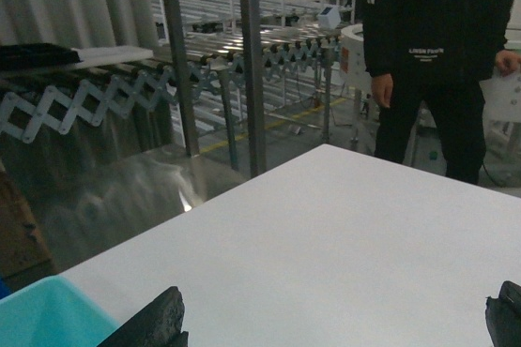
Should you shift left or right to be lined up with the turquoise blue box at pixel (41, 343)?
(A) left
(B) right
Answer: (A) left
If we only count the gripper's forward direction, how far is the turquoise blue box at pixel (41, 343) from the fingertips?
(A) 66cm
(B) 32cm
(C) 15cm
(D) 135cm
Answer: (C) 15cm
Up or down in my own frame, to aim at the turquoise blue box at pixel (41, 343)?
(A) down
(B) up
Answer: (A) down
